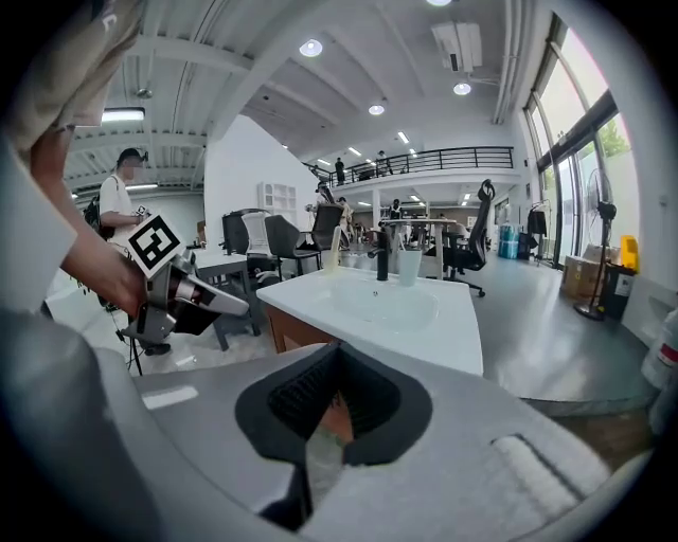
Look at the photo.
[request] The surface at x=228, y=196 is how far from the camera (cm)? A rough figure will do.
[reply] ~258 centimeters
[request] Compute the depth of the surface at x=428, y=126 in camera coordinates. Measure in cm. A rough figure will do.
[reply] ~445 centimeters
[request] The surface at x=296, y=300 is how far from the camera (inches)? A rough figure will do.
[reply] ~17 inches
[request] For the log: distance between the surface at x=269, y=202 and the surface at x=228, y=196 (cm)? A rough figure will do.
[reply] ~96 centimeters
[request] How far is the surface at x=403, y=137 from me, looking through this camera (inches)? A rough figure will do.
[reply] ~210 inches
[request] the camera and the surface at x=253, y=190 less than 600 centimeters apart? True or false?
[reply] True
